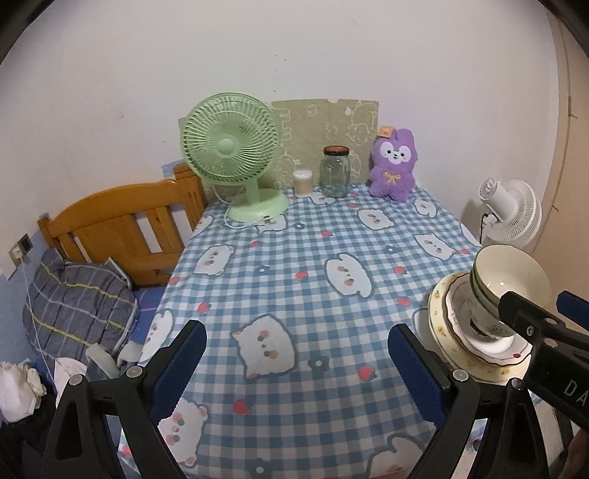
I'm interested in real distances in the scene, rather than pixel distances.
### How much is the distance from the spot at pixel x=219, y=288 to the spot at pixel x=172, y=370?
About 0.348 m.

### In this photo, does the spot at pixel x=426, y=158 lie less than 0.46 m from the point the shot was taken from? (Y/N)
N

### Between the spot at pixel x=194, y=398 and the spot at pixel x=219, y=288, which is at greater depth?
The spot at pixel x=219, y=288.

